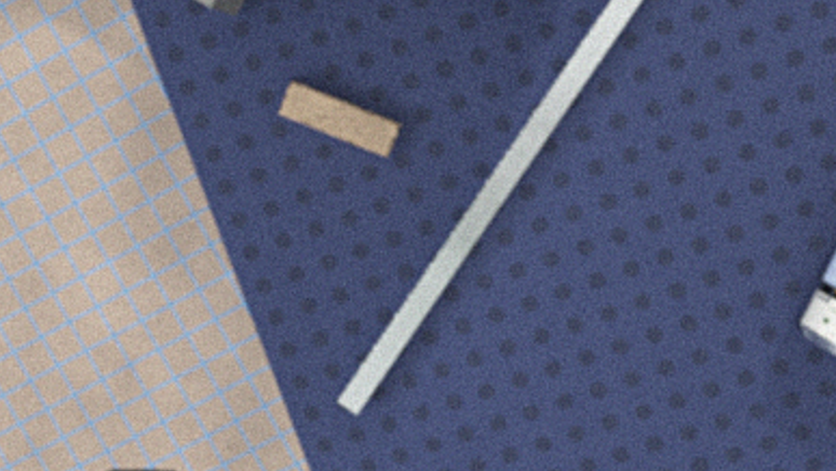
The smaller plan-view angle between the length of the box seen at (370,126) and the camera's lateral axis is 22°.
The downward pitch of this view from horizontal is 81°.
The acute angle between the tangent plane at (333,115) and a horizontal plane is 1°.
